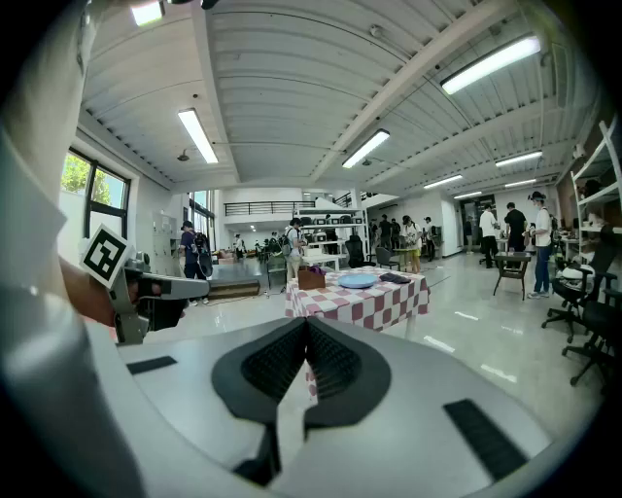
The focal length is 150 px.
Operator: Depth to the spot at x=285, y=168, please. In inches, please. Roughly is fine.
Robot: 133 in
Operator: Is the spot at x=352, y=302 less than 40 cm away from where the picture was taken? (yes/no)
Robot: no
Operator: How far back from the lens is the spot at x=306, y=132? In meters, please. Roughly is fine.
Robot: 2.16 m
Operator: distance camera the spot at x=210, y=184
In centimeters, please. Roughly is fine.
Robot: 320 cm
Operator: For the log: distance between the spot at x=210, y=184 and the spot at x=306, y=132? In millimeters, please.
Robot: 2719 mm
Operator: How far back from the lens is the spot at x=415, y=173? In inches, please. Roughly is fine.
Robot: 142 in
